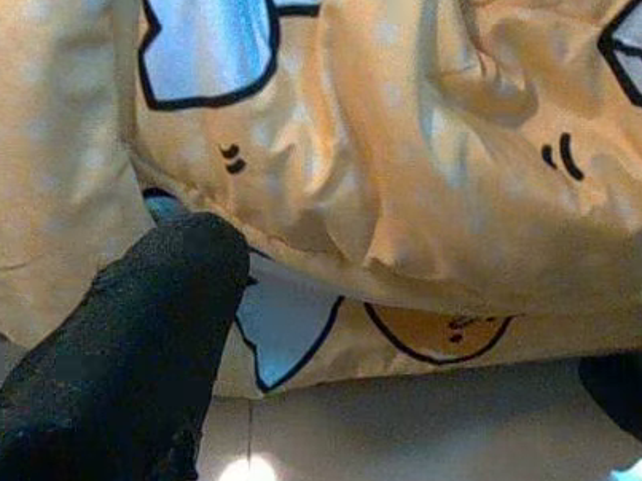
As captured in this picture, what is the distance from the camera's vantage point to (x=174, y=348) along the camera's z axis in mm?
78

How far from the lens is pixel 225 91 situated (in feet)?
1.075

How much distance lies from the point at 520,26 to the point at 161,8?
0.178 m

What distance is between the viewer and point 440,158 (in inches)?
12.22

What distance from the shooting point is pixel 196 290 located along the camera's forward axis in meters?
0.085

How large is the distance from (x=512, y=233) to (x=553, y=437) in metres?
0.551

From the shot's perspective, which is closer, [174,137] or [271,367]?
[174,137]

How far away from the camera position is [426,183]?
1.043 feet

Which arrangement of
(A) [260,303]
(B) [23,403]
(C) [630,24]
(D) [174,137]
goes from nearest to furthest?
(B) [23,403], (C) [630,24], (D) [174,137], (A) [260,303]

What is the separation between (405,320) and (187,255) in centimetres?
48.4

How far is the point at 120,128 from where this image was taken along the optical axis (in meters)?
0.348

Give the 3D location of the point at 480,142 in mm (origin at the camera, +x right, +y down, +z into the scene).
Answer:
(79, -48, 314)

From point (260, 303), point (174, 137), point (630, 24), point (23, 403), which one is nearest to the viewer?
point (23, 403)

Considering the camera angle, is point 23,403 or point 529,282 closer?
point 23,403

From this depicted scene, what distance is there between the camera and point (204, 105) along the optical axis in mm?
335

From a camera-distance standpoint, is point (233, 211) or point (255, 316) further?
point (255, 316)

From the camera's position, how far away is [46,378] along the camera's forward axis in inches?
2.57

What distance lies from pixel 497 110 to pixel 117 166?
0.659 ft

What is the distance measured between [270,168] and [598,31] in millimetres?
181

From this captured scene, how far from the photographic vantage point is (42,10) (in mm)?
309

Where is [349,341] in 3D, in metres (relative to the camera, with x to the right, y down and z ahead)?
(0.025, 0.084, 0.547)

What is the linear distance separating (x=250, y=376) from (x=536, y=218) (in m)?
0.282

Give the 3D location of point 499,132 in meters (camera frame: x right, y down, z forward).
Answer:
(0.091, -0.055, 0.322)
